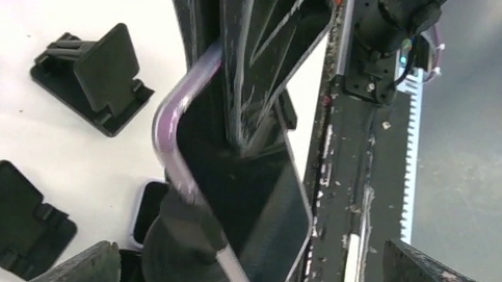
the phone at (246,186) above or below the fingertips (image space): above
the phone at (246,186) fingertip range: 6.9 centimeters
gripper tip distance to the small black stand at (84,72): 32.5 centimeters
